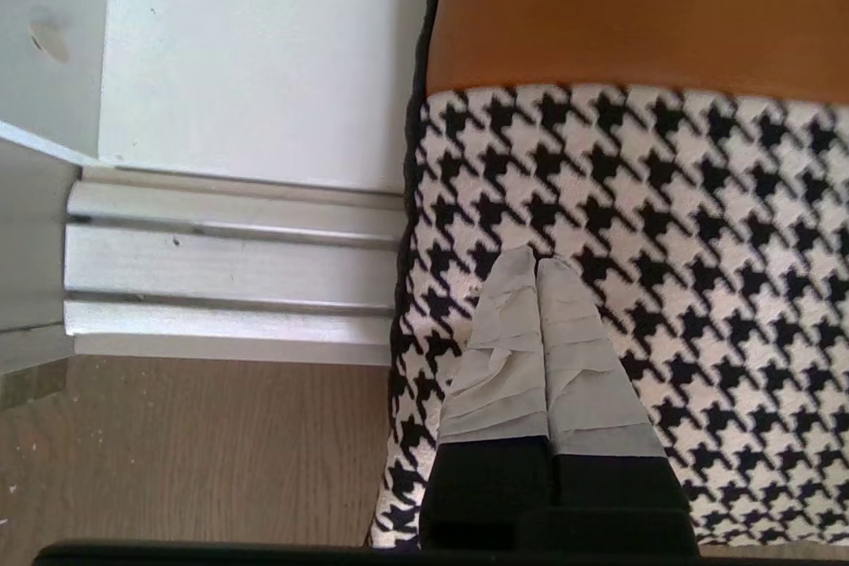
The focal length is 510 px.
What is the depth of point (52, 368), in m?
0.308
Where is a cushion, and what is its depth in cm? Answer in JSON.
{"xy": [685, 314], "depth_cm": 21.6}
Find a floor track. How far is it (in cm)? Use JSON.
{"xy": [229, 268], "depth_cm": 28.7}
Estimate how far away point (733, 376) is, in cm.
22.5
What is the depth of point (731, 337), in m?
0.221
